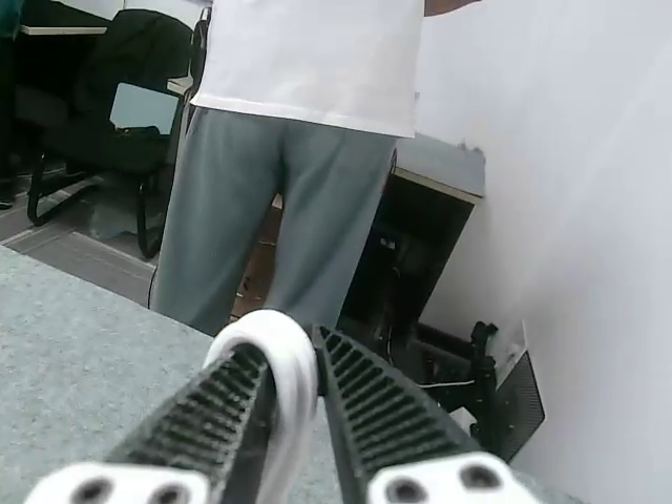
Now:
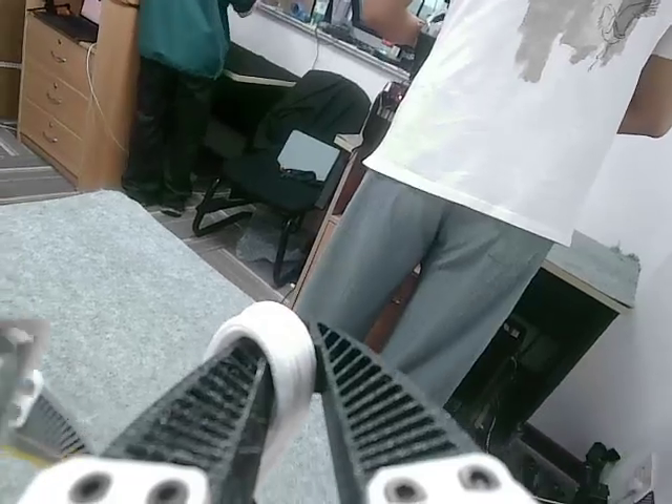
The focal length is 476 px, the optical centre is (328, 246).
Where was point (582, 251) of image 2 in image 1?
[430, 153]
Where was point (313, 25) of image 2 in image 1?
out of view
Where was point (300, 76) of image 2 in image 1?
[110, 18]
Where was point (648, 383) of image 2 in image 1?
[508, 260]
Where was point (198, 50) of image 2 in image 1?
out of view
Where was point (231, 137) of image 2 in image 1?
[47, 103]
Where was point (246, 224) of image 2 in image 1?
[94, 199]
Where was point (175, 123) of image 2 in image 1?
out of view
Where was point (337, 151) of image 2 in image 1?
[175, 99]
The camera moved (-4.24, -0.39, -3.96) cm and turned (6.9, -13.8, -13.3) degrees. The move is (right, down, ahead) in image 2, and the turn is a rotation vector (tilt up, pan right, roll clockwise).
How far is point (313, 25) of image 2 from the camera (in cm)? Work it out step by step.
Match in image 1: out of view, so can't triangulate
Estimated depth ≈ 186.3 cm
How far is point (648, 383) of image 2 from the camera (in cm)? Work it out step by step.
Match in image 1: (508, 260)
Lens distortion: small
With the camera's turn undone = (508, 260) rotated by (-6.9, 13.8, 13.3) degrees = (642, 386)
Parallax in x = 642 − 648 = -6 px, too small to triangulate
Estimated depth ≈ 144.8 cm
